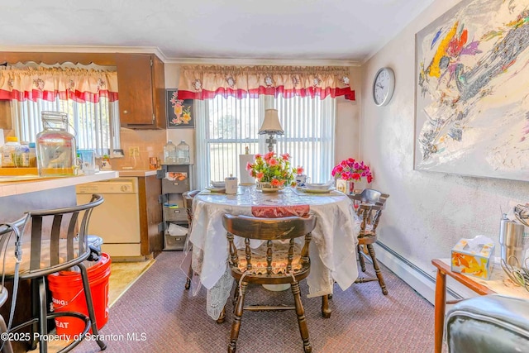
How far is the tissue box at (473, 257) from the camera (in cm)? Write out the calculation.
Endpoints: (450, 258), (493, 258)
Actual size ≈ 19.1 cm
Size in pixels = 493 - 450 = 43 px
Focal length ≈ 250 px
Depth = focal length × actual size / size in pixels = 250 × 19.1 / 43 = 111.0 cm
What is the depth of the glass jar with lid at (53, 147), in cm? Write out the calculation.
Endpoints: (55, 111), (56, 176)
Actual size ≈ 38.0 cm
Size in pixels = √((56 - 55)² + (176 - 111)²) = 65 px
Depth = focal length × actual size / size in pixels = 250 × 38.0 / 65 = 146.2 cm
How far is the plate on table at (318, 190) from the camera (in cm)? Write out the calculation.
Endpoints: (298, 189), (332, 191)
Actual size ≈ 27.1 cm
Size in pixels = √((332 - 298)² + (191 - 189)²) = 34 px
Depth = focal length × actual size / size in pixels = 250 × 27.1 / 34 = 199.3 cm
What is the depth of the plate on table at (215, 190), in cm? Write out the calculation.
Endpoints: (205, 188), (225, 190)
Actual size ≈ 15.7 cm
Size in pixels = √((225 - 205)² + (190 - 188)²) = 20 px
Depth = focal length × actual size / size in pixels = 250 × 15.7 / 20 = 196.2 cm
